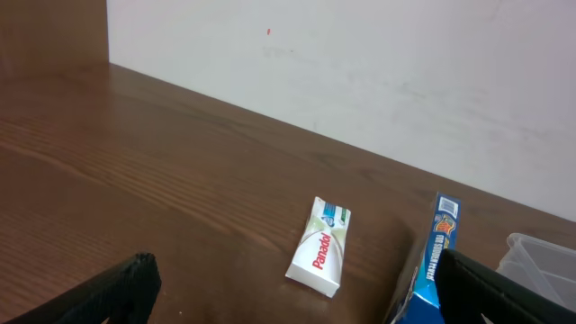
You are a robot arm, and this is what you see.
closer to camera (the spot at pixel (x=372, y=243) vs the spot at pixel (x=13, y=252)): The spot at pixel (x=13, y=252)
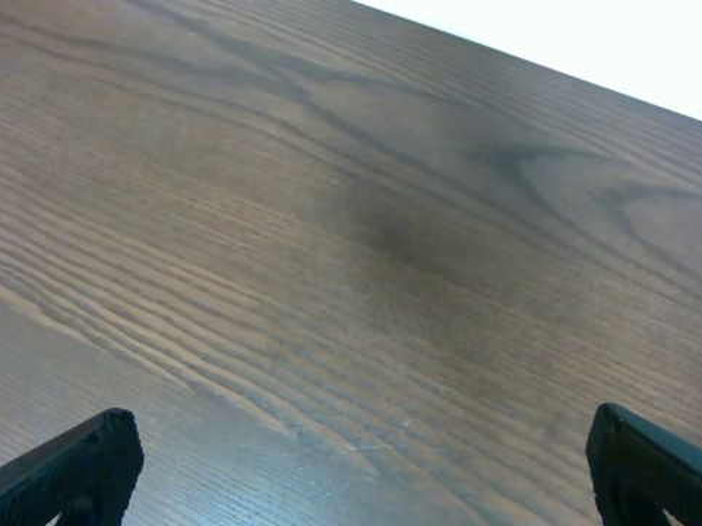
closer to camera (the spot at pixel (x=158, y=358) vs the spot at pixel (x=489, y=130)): The spot at pixel (x=158, y=358)
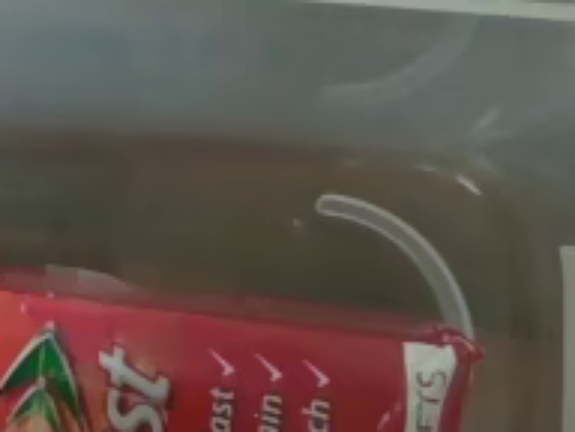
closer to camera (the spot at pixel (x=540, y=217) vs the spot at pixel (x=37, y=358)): The spot at pixel (x=37, y=358)
